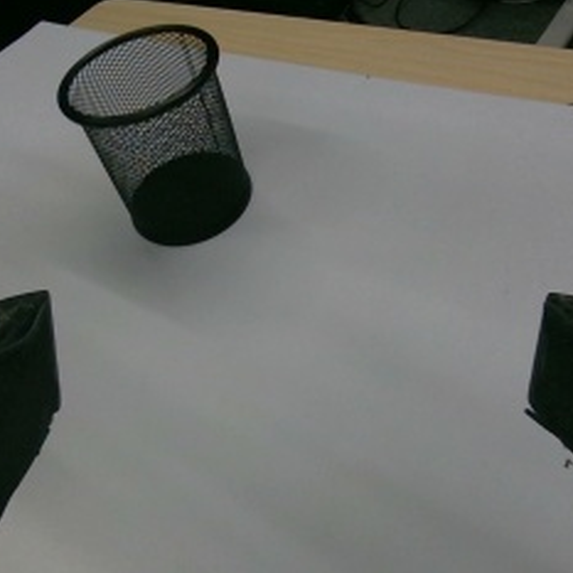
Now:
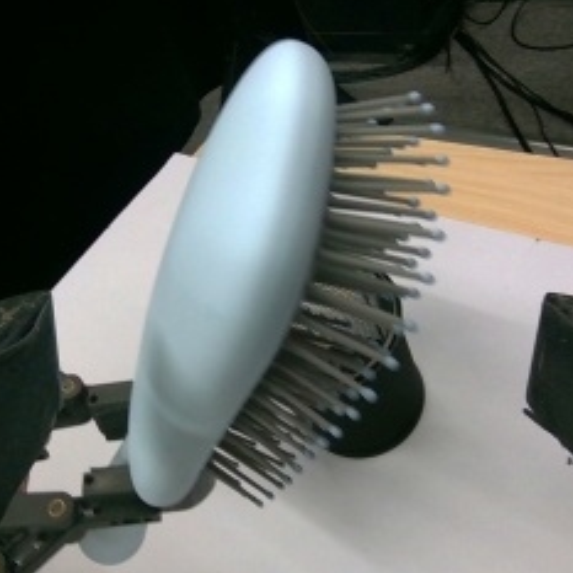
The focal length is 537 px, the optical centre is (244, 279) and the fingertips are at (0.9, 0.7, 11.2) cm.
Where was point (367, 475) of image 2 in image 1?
[183, 259]
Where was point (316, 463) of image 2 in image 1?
[128, 242]
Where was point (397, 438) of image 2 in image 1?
[216, 226]
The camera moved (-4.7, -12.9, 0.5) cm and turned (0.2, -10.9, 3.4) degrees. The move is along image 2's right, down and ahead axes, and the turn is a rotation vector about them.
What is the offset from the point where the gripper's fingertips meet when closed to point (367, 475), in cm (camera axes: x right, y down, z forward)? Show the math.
Same point in image 1: (183, 259)
Lens distortion: small
Without the rotation = (183, 259) rotated by (-0.2, 10.9, -3.4) degrees = (284, 262)
Disparity in y = 262 − 475 = -213 px
Pixels from centre = 262 − 279 = -17 px
Depth = (focal length × move down − pixels from centre × move ahead) / disparity = (537 × (-12.9) − (-17) × 0.5) / (-213) = (-6927.3 − (-8.5)) / (-213) = -6918.8 / (-213) = 32.5 cm
Right of the camera = (x − centre x) × depth / focal length = (367 − 244) × 32.5 / 537 = 7.4 cm
Down from the camera = (y − centre y) × depth / focal length = (475 − 279) × 32.5 / 537 = 11.9 cm
Offset = (right, down, depth) − fingertips = (7.4, 11.9, 32.5) − (0.9, 0.7, 11.2) = (6.5, 11.2, 21.3) cm
Between the fingers? no
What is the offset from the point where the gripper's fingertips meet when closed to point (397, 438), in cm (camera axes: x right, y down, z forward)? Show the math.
Same point in image 1: (216, 226)
Lens distortion: small
Without the rotation = (216, 226) rotated by (-0.2, 10.9, -3.4) degrees = (316, 226)
Disparity in y = 226 − 438 = -212 px
Pixels from centre = 226 − 279 = -53 px
Depth = (focal length × move down − pixels from centre × move ahead) / disparity = (537 × (-12.9) − (-53) × 0.5) / (-212) = (-6927.3 − (-26.5)) / (-212) = -6900.8 / (-212) = 32.6 cm
Right of the camera = (x − centre x) × depth / focal length = (397 − 244) × 32.6 / 537 = 9.3 cm
Down from the camera = (y − centre y) × depth / focal length = (438 − 279) × 32.6 / 537 = 9.7 cm
Offset = (right, down, depth) − fingertips = (9.3, 9.7, 32.6) − (0.9, 0.7, 11.2) = (8.4, 9.0, 21.4) cm
Between the fingers? no
